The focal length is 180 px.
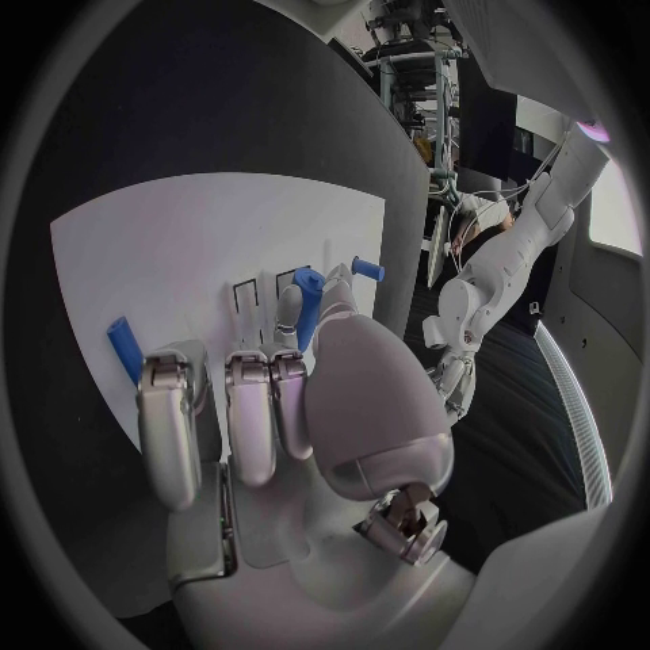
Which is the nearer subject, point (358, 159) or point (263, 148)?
point (263, 148)

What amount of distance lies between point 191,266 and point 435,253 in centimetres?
177.2

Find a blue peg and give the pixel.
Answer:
(308, 305)

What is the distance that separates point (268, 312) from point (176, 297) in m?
0.084

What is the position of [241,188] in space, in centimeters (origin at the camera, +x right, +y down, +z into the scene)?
(-6.0, -8.4, 11.8)

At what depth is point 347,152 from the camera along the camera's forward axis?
0.196 m

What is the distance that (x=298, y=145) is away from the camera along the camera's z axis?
144 mm

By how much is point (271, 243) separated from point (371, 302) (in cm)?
25.1

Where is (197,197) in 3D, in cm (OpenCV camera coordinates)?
(-8.3, -6.9, 9.6)

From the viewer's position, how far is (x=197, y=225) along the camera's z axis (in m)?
0.102

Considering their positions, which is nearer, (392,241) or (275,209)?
(275,209)

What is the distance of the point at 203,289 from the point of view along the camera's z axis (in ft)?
0.387

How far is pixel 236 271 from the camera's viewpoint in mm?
135

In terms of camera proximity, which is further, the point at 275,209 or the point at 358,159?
the point at 358,159

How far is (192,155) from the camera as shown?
0.277ft

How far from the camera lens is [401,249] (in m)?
0.439

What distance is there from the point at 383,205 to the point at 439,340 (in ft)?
0.753

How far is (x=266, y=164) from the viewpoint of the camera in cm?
12.8
